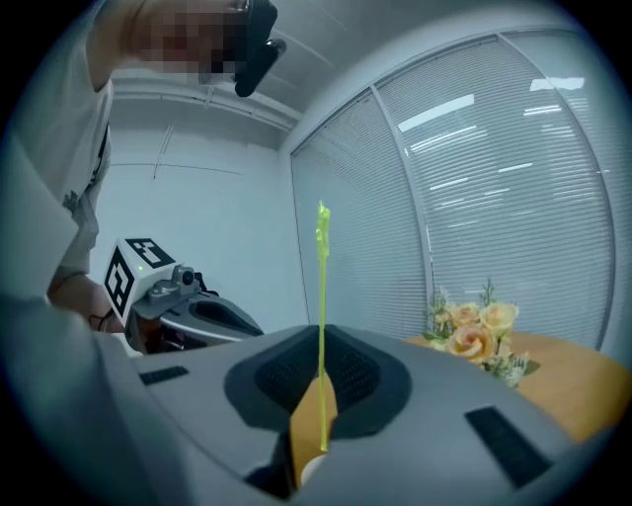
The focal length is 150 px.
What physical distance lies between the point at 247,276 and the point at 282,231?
61.2 cm

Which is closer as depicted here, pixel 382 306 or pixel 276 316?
pixel 382 306

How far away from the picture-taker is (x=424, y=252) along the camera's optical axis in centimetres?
67.4

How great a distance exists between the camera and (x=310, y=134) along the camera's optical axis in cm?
122.4

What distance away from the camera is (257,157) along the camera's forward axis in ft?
4.99

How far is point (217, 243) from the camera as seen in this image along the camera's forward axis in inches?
47.06

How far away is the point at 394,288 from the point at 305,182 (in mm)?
1173

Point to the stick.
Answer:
[323,297]

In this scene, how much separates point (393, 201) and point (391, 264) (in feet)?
1.22

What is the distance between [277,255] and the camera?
5.097 ft

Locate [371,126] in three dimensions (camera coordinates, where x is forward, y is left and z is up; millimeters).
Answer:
(817, -371, 858)

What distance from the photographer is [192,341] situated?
0.10m

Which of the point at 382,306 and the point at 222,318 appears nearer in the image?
the point at 222,318

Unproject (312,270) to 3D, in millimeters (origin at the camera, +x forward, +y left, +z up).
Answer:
(1343, 48, -170)

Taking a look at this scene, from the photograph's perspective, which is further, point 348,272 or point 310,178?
point 310,178

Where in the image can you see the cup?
(308, 471)

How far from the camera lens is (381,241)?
86.4 centimetres

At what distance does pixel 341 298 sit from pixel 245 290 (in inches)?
34.63

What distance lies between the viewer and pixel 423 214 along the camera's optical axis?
26.18 inches
